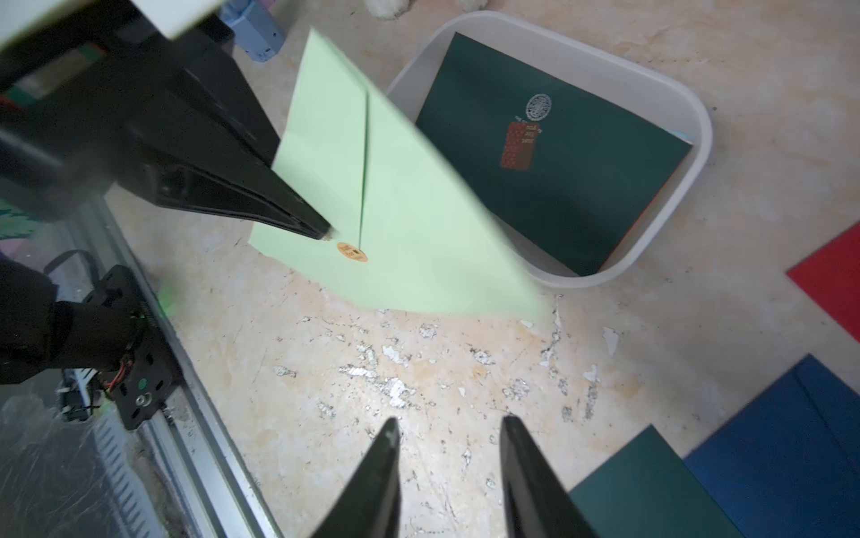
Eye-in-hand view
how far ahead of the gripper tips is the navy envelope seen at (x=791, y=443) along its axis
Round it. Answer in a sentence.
Along the tool axis, the navy envelope seen at (x=791, y=443) sits beyond the tool tip by 6 centimetres.
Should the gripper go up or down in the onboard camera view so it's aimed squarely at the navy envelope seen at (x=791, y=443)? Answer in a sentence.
As shown by the wrist cam, the gripper reaches the navy envelope seen at (x=791, y=443) in aim by moving down.
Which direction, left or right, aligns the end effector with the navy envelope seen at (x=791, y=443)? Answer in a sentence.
The lateral correction needed for the navy envelope seen at (x=791, y=443) is to the right.
